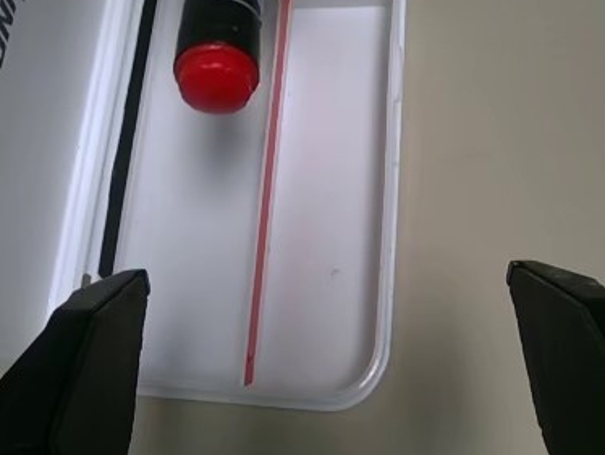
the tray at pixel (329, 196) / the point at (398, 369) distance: 0.057 m
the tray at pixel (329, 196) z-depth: 0.200 m
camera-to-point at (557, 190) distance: 0.198 m
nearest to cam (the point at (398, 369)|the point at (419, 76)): the point at (398, 369)
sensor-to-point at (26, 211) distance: 0.172 m
